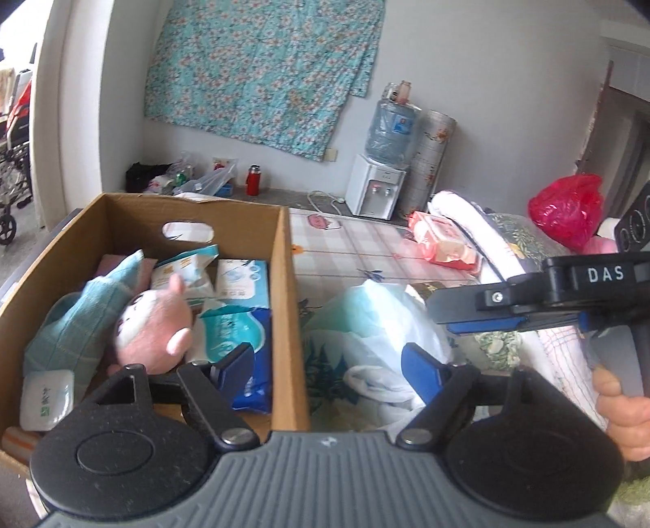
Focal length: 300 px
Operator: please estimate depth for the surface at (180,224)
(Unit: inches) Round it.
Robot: approx. 16 in
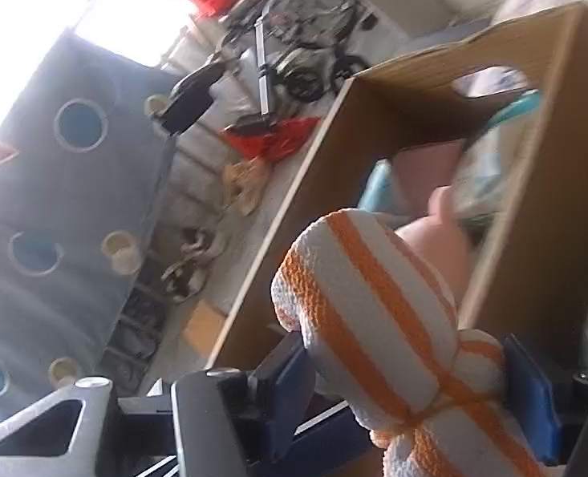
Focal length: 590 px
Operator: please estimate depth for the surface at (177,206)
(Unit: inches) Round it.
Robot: approx. 102 in
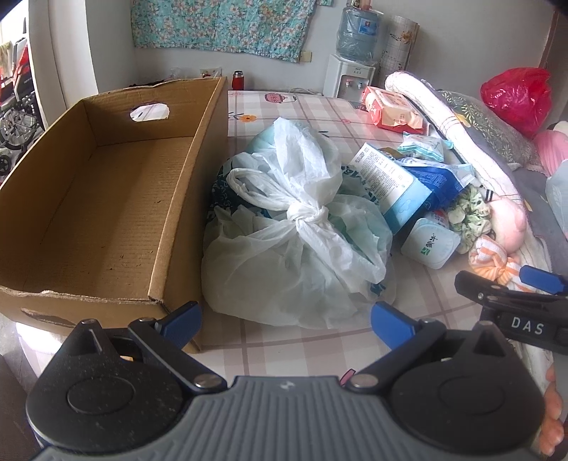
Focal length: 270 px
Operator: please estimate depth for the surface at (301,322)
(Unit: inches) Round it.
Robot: approx. 8 in
